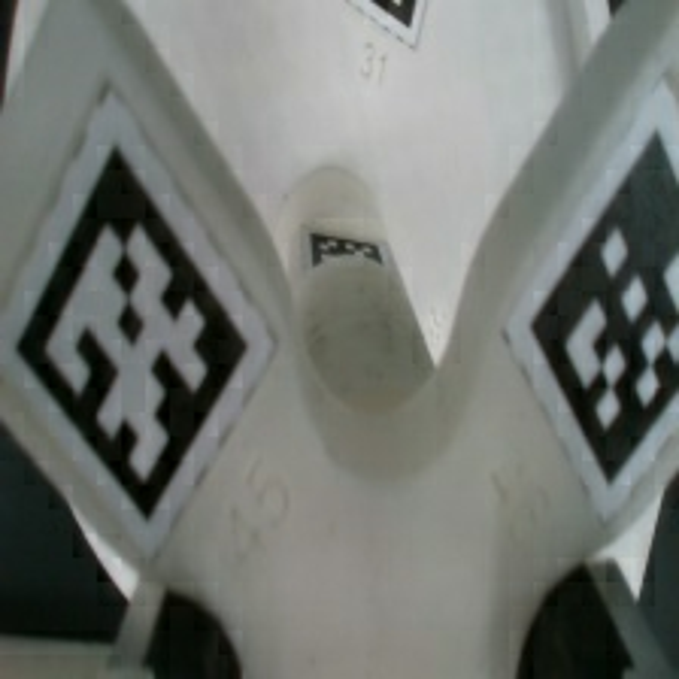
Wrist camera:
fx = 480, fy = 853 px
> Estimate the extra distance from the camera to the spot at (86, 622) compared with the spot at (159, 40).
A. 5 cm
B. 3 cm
A
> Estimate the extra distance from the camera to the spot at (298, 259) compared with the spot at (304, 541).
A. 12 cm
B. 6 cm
B
